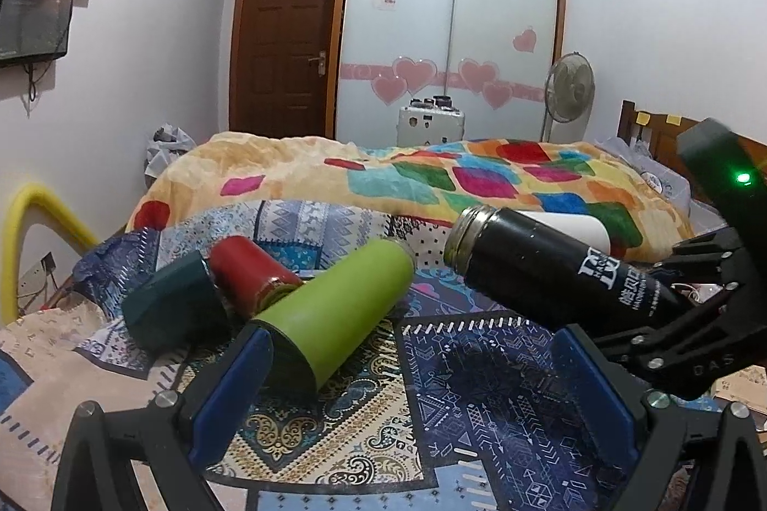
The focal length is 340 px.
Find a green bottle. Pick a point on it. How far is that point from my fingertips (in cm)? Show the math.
Where the fingertips would meet: at (413, 318), depth ≈ 13.1 cm
Green bottle: at (336, 317), depth ≈ 22.1 cm
Ahead = object depth - fingertip depth = 22.1 - 13.1 = 9.0 cm
Right of the fingertips ≈ -5.2 cm
Down from the fingertips ≈ 2.4 cm
Total distance = sqrt(ahead^2 + right^2 + down^2) = sqrt(9.0^2 + (-5.2)^2 + 2.4^2) = 10.7 cm
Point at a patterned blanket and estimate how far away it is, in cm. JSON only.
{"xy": [468, 454], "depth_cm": 17.3}
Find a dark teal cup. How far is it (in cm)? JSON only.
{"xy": [174, 303], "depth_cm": 20.7}
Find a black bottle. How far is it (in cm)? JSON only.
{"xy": [551, 269], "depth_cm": 18.9}
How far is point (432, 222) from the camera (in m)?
0.61
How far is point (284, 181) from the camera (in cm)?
59.6
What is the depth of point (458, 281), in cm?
37.2
